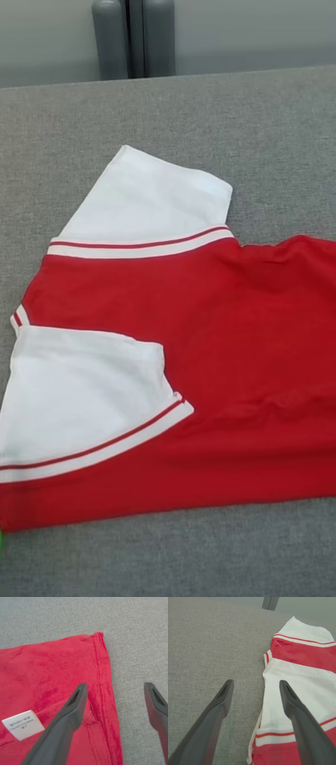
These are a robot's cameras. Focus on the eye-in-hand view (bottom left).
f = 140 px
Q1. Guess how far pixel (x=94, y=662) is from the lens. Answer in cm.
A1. about 18.6 cm

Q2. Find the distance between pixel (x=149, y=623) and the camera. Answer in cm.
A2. about 20.4 cm

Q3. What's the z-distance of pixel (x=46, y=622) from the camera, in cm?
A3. about 24.9 cm

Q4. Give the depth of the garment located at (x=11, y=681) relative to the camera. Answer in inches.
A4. about 8.0 in

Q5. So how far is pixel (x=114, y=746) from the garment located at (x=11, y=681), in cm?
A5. about 15.0 cm

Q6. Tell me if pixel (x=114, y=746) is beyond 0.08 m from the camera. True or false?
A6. true

